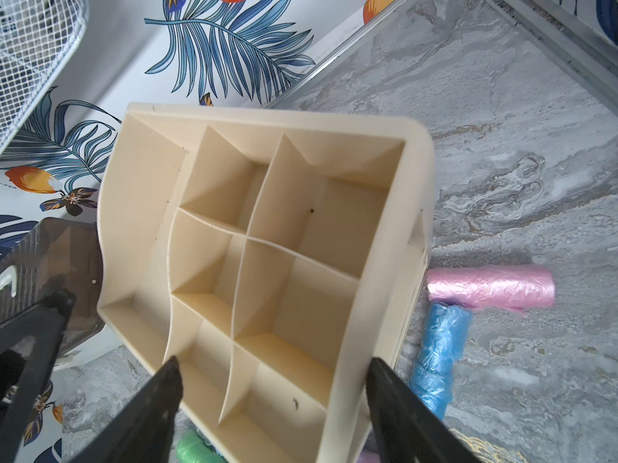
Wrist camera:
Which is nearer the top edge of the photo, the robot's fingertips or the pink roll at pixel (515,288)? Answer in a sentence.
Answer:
The pink roll at pixel (515,288) is closer to the top edge than the robot's fingertips.
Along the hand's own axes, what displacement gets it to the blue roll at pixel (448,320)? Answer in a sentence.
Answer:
Using the gripper's own axes, the move from the fingertips to the blue roll at pixel (448,320) is 17.8 cm to the right, 11.5 cm down and 14.0 cm forward.
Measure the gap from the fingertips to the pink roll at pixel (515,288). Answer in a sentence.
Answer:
The pink roll at pixel (515,288) is 28.4 cm away.
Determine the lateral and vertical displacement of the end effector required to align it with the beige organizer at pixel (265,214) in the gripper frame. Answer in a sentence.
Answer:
The alignment correction needed for the beige organizer at pixel (265,214) in the gripper's frame is 0.6 cm to the left and 3.6 cm up.
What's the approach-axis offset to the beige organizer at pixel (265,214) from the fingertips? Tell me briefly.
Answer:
Approximately 5.4 cm.
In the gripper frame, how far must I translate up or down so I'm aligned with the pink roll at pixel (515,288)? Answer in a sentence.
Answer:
The up/down move of the end effector in its own frame that lines it up with the pink roll at pixel (515,288) is 7.6 cm down.
